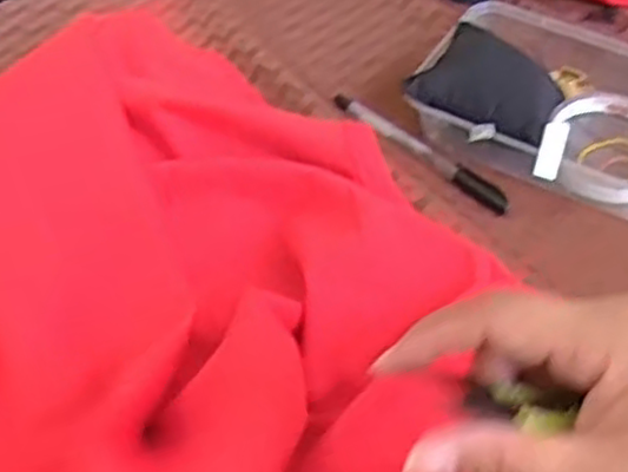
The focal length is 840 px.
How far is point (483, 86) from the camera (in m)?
0.495
